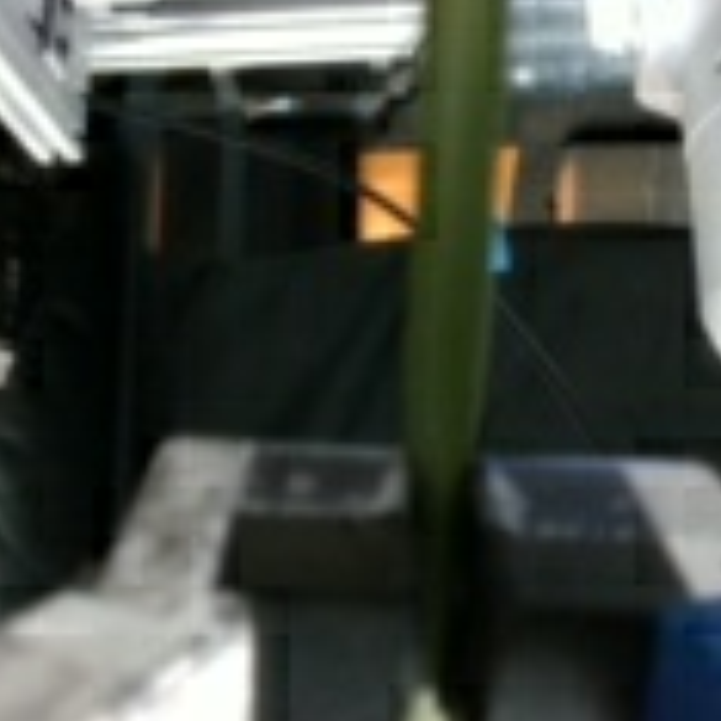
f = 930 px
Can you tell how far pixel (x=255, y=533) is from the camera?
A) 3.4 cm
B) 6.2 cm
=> B
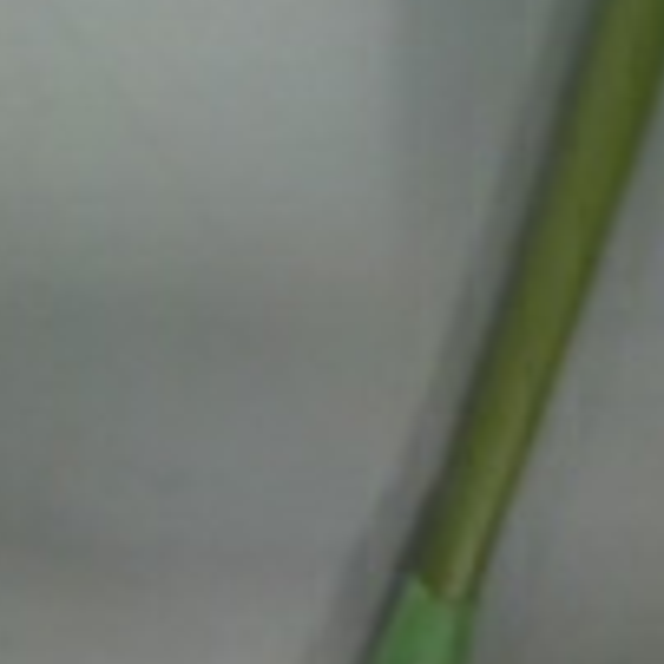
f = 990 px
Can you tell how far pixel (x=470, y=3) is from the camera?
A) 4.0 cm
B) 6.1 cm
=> B
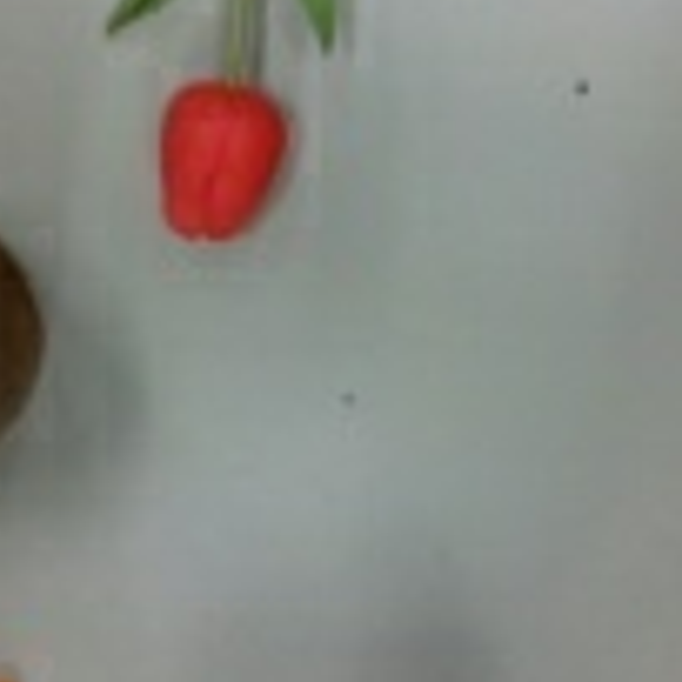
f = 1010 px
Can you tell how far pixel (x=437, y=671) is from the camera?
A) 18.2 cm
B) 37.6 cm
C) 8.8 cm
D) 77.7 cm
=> B
